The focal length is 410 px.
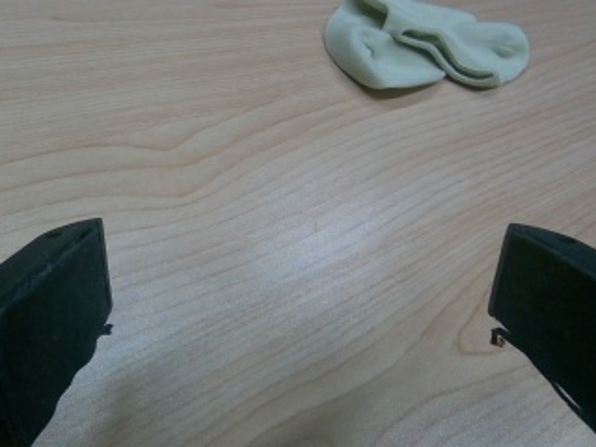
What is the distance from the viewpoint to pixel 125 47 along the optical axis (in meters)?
0.20

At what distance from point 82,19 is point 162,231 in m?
0.15

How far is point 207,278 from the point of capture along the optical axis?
0.426 feet

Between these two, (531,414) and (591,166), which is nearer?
(531,414)

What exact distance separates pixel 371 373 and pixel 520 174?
133 mm

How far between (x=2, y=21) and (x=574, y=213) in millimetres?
290

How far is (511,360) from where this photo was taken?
0.451 ft

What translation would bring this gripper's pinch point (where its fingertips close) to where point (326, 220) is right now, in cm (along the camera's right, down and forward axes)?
(1.1, -0.9, 4.3)

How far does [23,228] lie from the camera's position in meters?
0.12

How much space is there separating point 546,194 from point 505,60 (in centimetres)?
11.5

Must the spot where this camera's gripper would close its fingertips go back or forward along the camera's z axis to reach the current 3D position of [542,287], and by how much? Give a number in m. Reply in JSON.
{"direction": "back", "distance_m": 0.032}

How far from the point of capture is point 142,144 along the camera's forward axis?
6.28 inches

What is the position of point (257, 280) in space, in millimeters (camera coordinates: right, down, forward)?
(-14, 19, 134)

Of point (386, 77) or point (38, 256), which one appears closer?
point (38, 256)

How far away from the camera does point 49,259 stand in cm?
6.6

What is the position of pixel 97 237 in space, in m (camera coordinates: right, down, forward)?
(-0.042, 0.003, 0.080)

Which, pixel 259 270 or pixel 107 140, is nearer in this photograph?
pixel 259 270

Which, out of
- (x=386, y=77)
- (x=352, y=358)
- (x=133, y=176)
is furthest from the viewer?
(x=386, y=77)

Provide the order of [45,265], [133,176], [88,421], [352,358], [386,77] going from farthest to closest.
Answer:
[386,77]
[133,176]
[352,358]
[88,421]
[45,265]

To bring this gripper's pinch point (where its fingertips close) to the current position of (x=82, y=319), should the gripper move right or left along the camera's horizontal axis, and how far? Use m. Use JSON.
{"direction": "left", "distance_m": 0.041}

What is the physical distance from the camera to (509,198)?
7.44 inches

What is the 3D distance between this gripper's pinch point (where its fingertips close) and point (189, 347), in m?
0.04

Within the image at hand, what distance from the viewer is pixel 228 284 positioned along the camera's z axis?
130mm

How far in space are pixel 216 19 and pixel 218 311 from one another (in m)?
0.18

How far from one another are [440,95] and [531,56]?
0.11 meters

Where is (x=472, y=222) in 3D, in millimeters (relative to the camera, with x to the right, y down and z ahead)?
(71, 0, 173)

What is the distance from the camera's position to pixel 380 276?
0.15m
